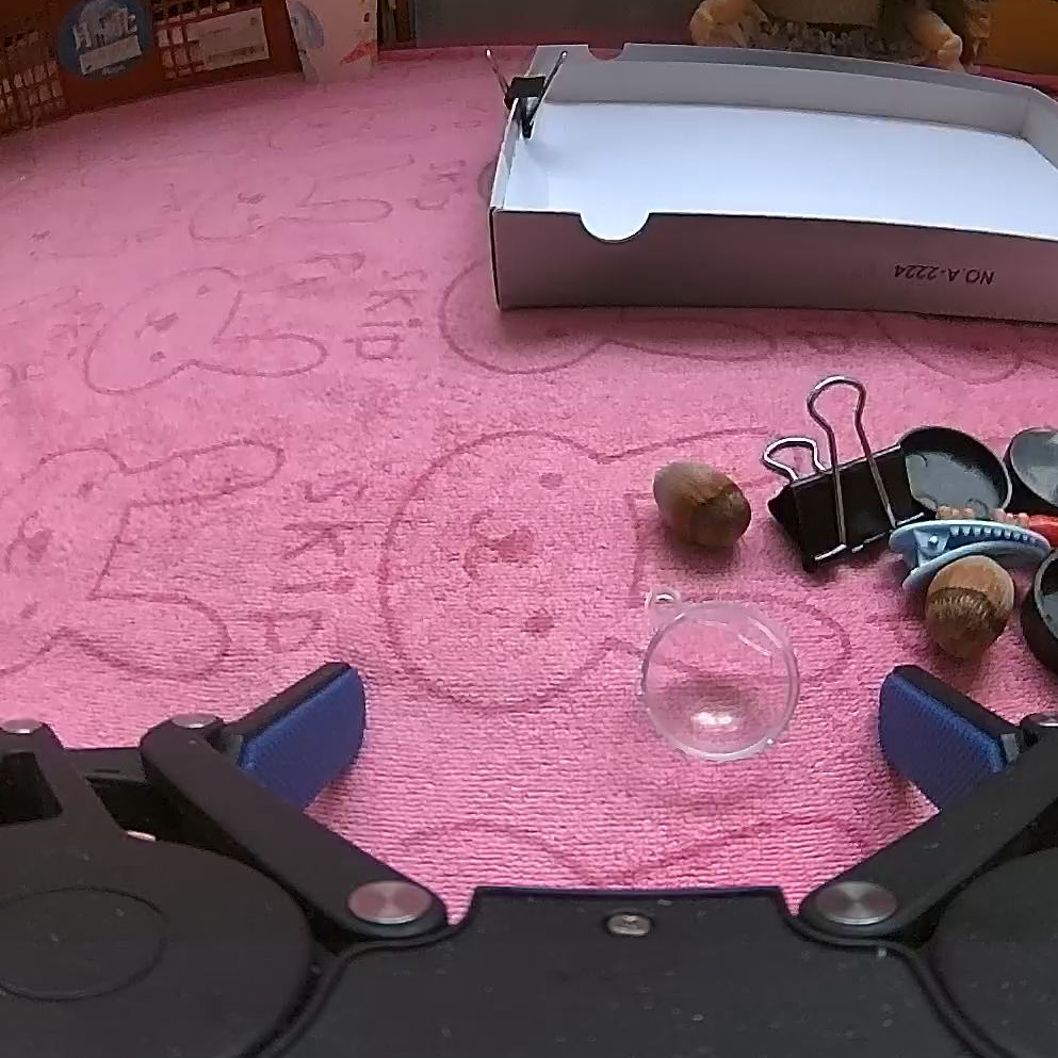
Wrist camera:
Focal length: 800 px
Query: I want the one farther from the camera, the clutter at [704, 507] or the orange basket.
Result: The orange basket.
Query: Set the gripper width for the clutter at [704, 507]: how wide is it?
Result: Around 0.9 in.
